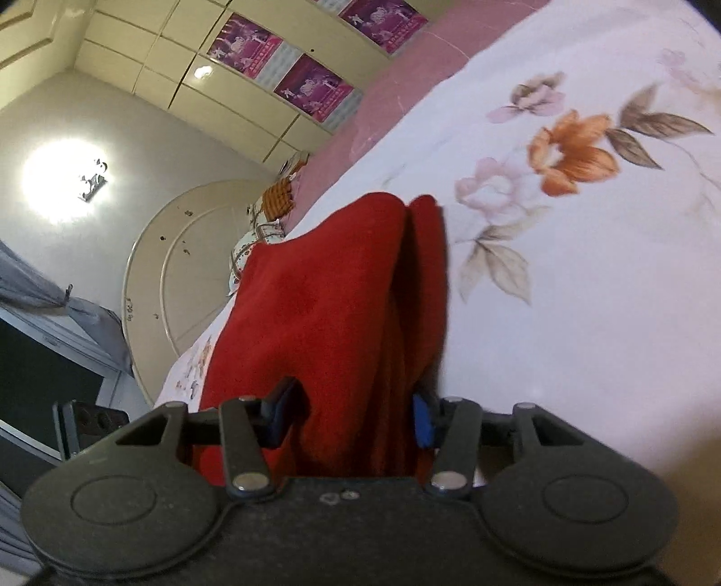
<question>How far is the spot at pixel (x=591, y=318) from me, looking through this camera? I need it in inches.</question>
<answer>The spot at pixel (x=591, y=318) sits about 3.8 inches away.</answer>
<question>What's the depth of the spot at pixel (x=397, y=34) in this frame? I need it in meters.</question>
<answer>Estimated at 1.680 meters.</answer>
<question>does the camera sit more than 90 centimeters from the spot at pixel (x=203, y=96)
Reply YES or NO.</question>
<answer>YES</answer>
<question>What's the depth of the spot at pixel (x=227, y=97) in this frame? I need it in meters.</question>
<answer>Depth: 2.031 meters.</answer>
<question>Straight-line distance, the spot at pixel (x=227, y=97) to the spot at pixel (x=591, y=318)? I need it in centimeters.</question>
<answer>About 270.4 centimeters, straight-line.</answer>
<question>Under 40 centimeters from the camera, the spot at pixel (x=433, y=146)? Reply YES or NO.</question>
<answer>YES</answer>
